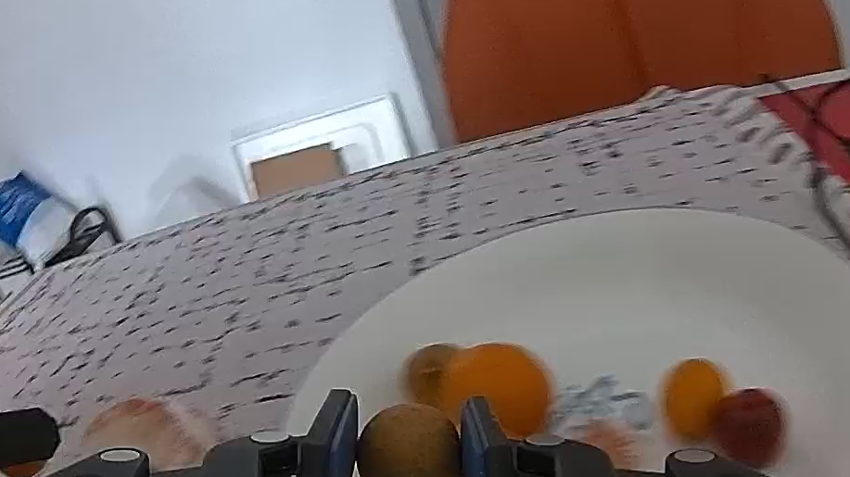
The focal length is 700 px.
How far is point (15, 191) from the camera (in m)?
1.827
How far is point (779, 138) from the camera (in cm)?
37.3
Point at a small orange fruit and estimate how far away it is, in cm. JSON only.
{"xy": [504, 373], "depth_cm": 22.4}
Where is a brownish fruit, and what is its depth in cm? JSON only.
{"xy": [412, 444], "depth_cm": 11.9}
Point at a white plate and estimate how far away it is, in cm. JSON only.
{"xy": [617, 294], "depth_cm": 27.7}
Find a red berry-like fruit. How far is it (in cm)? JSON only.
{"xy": [746, 419], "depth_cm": 18.4}
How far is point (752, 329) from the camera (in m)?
0.232
